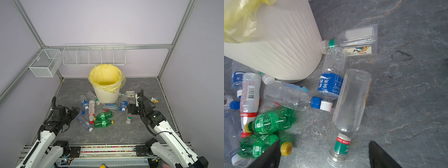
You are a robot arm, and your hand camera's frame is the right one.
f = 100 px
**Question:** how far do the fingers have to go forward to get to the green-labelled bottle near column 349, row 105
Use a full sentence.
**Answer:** The green-labelled bottle near column 349, row 105 lies ahead of the gripper tips, along the gripper axis, by 0.123 m.

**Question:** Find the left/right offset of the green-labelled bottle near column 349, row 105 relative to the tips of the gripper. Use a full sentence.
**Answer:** With respect to the gripper tips, the lateral displacement of the green-labelled bottle near column 349, row 105 is 0.057 m to the right.

